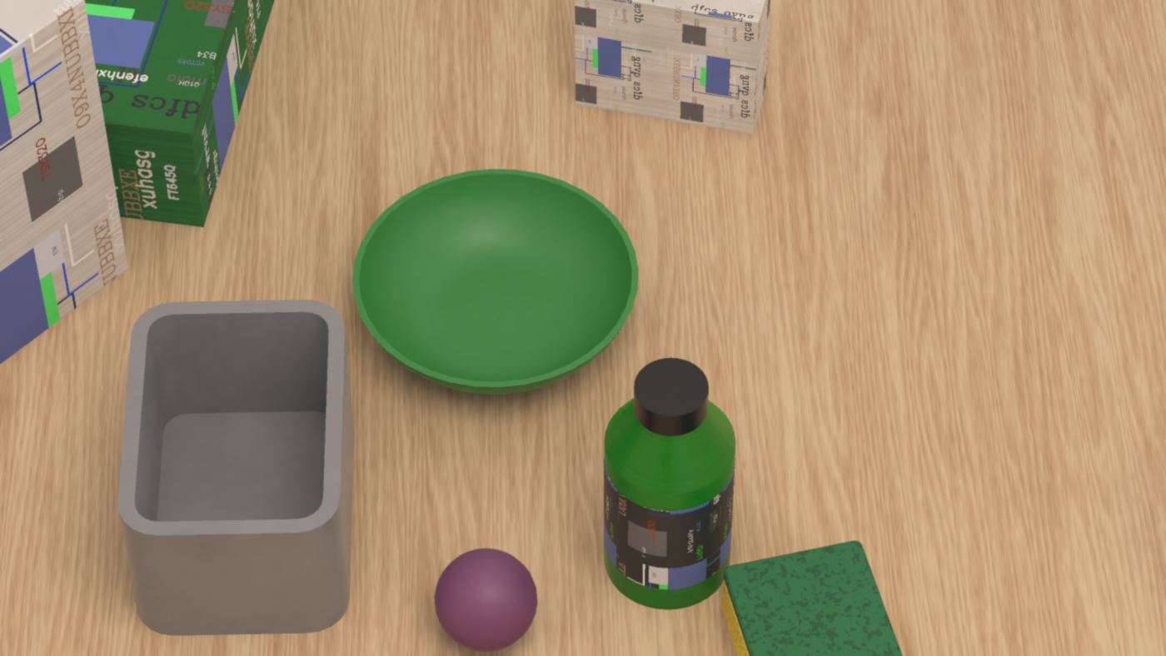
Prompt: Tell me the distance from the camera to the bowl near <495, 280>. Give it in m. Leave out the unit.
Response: 1.6

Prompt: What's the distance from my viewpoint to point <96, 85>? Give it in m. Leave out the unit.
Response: 1.5

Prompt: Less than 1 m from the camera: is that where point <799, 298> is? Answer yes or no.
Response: no

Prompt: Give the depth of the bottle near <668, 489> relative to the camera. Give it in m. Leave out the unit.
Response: 1.4

